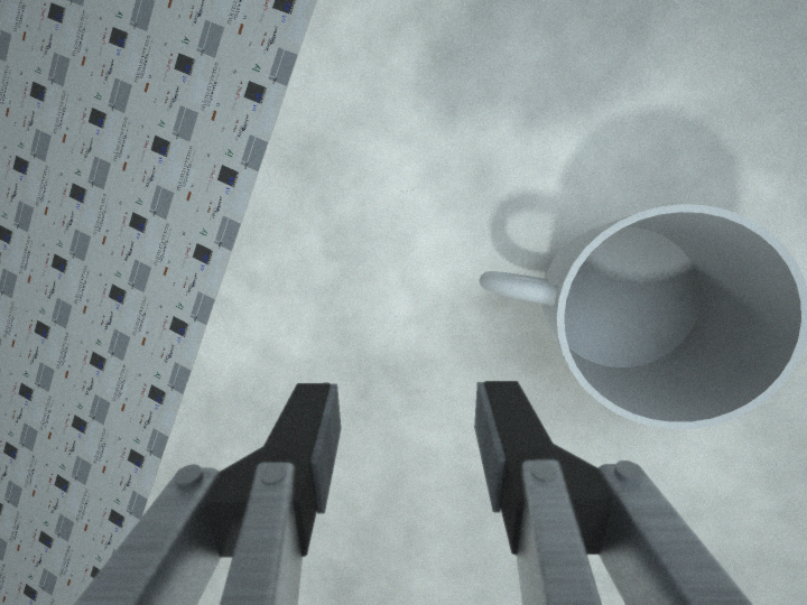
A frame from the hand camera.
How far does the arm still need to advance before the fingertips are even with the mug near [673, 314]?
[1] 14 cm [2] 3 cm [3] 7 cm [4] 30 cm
1
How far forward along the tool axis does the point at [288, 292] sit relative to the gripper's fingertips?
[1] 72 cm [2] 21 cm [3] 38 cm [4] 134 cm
2
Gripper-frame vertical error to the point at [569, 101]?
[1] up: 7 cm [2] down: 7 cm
1
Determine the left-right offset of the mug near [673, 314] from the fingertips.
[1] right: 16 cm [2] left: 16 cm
1
